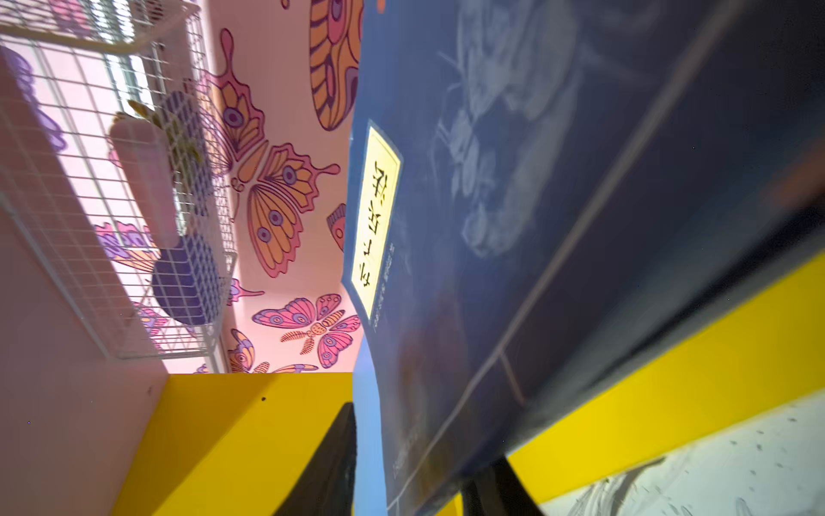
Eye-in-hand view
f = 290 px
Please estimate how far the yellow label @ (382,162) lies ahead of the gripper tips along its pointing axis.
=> approx. 3 inches
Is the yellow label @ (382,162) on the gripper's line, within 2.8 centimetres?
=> no
